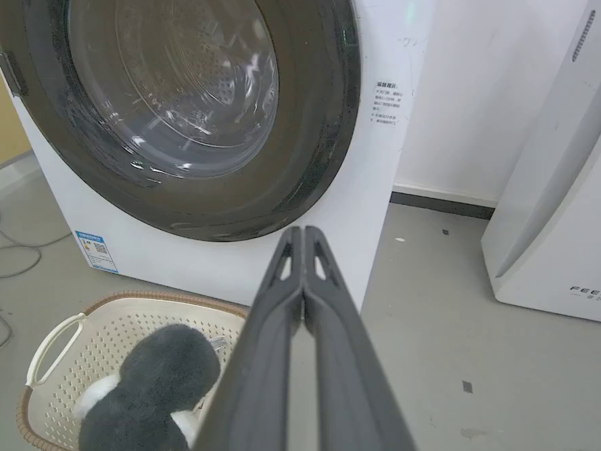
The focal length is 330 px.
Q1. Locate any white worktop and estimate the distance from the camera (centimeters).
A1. I can't see the white worktop here.

